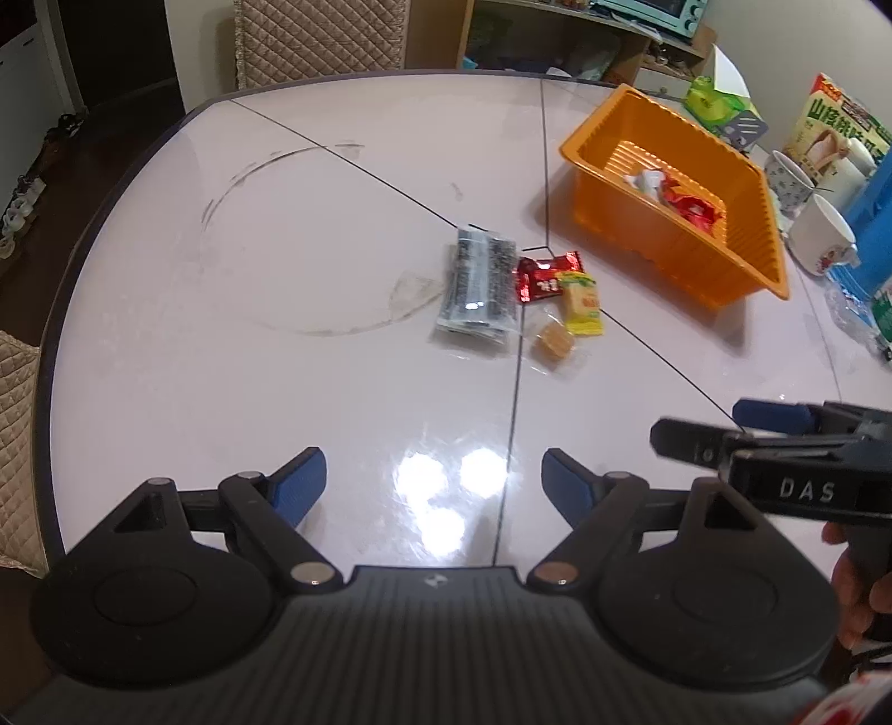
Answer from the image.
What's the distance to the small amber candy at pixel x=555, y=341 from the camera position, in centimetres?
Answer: Approximately 24.6 centimetres.
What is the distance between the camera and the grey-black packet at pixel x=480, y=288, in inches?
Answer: About 9.8 inches.
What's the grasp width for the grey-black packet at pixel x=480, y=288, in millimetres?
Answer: The grey-black packet at pixel x=480, y=288: about 42 millimetres.
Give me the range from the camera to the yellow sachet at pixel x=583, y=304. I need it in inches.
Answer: It's about 10.3 inches away.
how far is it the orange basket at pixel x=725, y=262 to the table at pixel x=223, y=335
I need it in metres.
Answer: It comes to 0.359 metres.
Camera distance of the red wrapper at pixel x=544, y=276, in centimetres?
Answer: Estimated at 27.2 centimetres.
